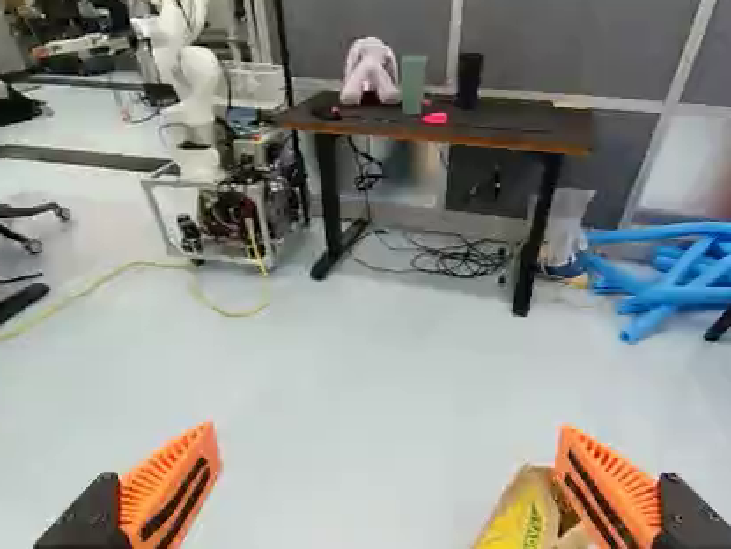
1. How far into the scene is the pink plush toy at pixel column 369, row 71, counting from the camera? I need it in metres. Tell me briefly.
Maybe 1.75 meters.
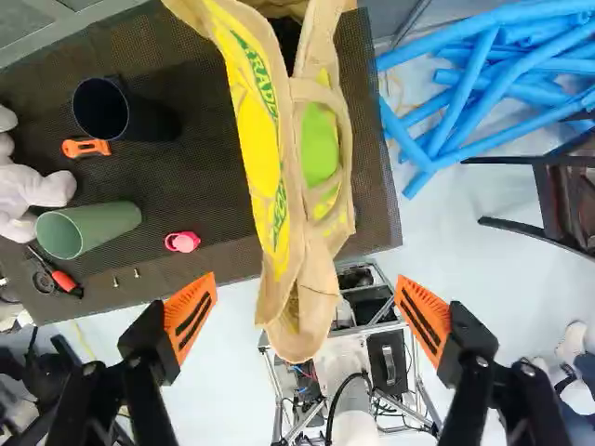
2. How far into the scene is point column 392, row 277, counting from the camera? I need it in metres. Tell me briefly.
Maybe 1.30 meters.
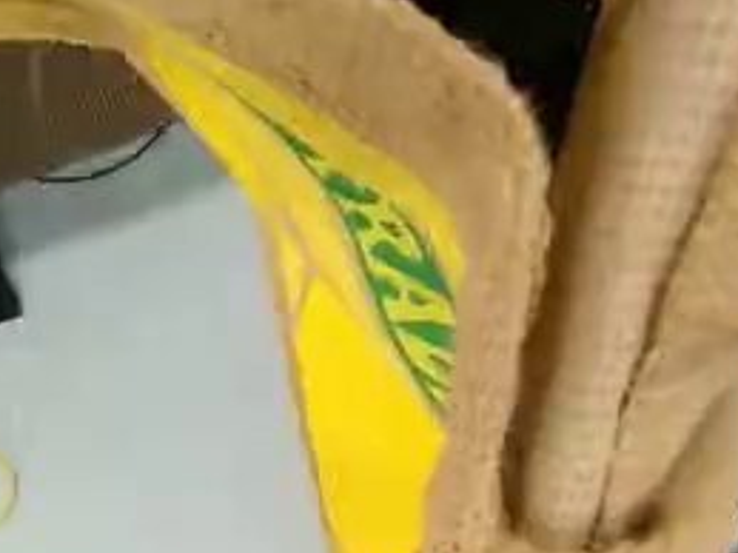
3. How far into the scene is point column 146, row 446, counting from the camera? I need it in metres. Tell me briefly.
Maybe 1.24 meters.
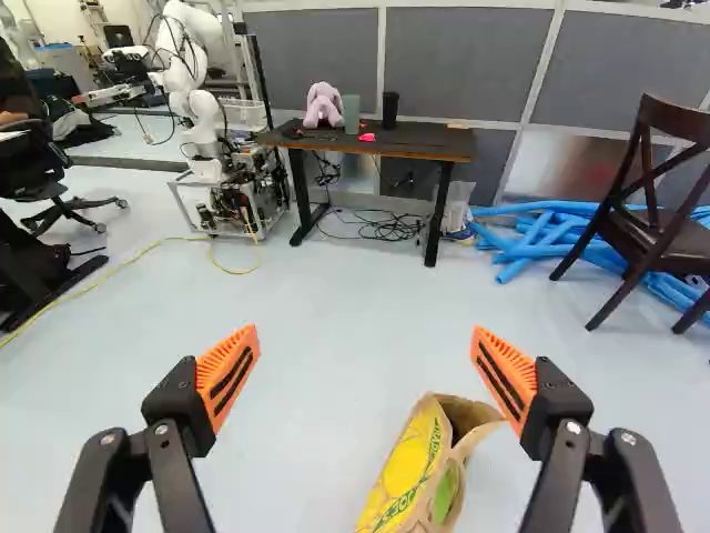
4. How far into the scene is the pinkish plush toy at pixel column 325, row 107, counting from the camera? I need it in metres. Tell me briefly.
Maybe 1.47 meters.
